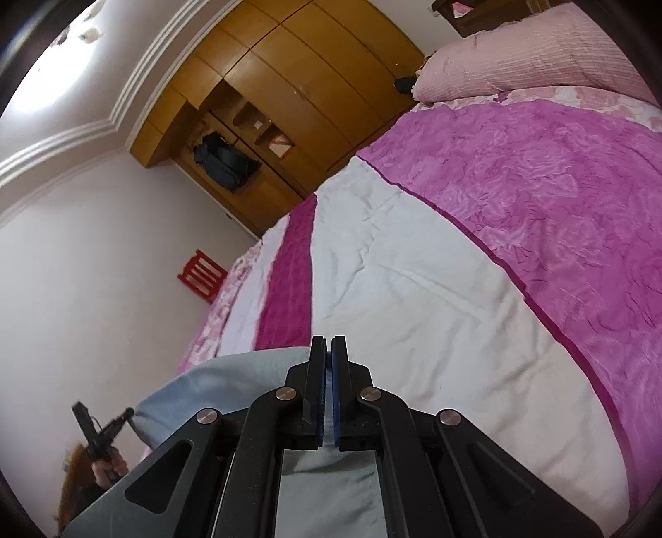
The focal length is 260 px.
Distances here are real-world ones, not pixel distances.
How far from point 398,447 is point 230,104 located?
311.5 cm

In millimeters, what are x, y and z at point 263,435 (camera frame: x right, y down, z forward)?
(-19, 45, 60)

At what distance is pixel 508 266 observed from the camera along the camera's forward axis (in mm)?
223

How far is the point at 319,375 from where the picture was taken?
0.10 metres

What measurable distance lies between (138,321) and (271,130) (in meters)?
2.29

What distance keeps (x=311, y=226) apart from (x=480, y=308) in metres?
0.67

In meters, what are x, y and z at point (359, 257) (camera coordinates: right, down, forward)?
(0.051, -0.036, 0.466)

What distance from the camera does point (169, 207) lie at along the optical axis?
232.2 centimetres

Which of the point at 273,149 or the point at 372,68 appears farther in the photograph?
the point at 273,149

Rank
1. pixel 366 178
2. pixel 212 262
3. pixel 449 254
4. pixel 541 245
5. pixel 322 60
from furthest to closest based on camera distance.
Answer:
pixel 212 262, pixel 322 60, pixel 366 178, pixel 449 254, pixel 541 245

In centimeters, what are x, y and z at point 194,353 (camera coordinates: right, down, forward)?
(-52.0, 28.9, 83.6)

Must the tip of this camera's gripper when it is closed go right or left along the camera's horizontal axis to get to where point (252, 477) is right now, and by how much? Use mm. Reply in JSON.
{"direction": "left", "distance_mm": 20}

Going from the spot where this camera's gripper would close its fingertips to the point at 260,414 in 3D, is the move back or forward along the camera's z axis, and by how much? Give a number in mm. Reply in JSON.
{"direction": "back", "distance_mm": 60}

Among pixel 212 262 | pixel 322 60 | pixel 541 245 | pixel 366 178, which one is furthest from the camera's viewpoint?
pixel 212 262

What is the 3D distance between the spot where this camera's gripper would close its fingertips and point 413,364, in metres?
0.15

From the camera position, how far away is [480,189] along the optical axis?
1.094 feet

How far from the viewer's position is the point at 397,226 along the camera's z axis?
0.44 metres

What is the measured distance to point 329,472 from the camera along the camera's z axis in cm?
20.5

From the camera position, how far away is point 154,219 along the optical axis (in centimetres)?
210.3

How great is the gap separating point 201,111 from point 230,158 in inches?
28.53

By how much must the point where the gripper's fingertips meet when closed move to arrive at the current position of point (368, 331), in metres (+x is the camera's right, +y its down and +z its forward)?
(0.047, 0.033, 0.190)

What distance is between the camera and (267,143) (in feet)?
8.15

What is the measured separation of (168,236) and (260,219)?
4.044ft

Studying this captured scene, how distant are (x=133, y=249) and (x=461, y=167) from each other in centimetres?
246.2

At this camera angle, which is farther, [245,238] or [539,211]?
[245,238]

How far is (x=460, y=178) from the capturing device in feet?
1.28

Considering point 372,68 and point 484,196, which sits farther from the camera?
point 372,68
